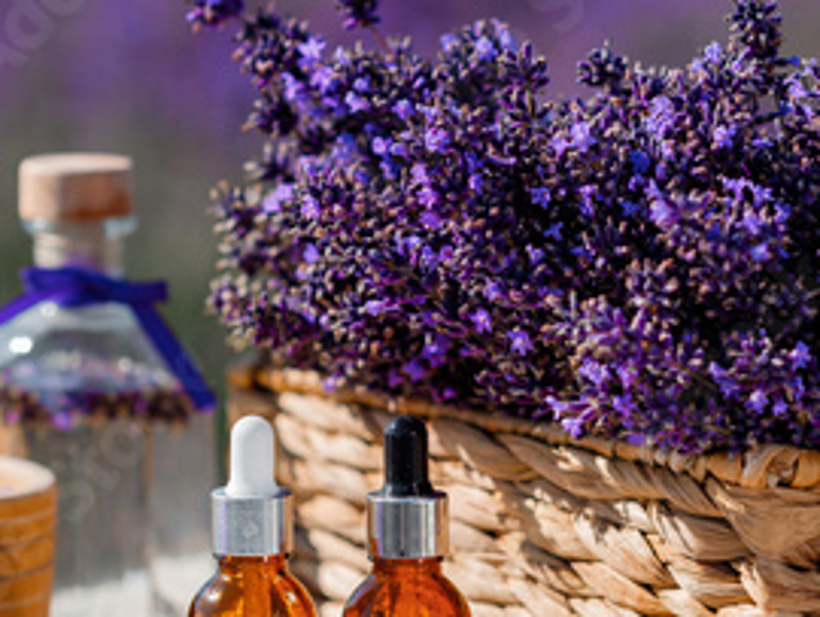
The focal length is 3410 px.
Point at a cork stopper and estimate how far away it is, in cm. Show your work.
Pixel: (74, 186)
Opposite edges: (19, 189), (132, 183)
Apparent size = sqrt((132 - 19)^2 + (189 - 183)^2) = 113 px
Actual size: about 3.4 cm
Distance = focal length * actual size / apparent size = 3410 * 3.4 / 113 = 102.6 cm
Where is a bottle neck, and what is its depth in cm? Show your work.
Pixel: (83, 244)
Opposite edges: (34, 244), (123, 244)
Apparent size = 123 - 34 = 89 px
Actual size: about 2.7 cm
Distance = focal length * actual size / apparent size = 3410 * 2.7 / 89 = 103.4 cm
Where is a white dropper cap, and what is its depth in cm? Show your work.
Pixel: (253, 496)
Opposite edges: (250, 417), (253, 554)
Apparent size = sqrt((253 - 250)^2 + (554 - 417)^2) = 137 px
Actual size: about 3.5 cm
Distance = focal length * actual size / apparent size = 3410 * 3.5 / 137 = 87.1 cm
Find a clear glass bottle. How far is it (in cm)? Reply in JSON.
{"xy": [95, 430], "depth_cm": 105.0}
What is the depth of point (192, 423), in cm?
106.3
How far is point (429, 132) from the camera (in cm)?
89.9
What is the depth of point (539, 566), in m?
0.92
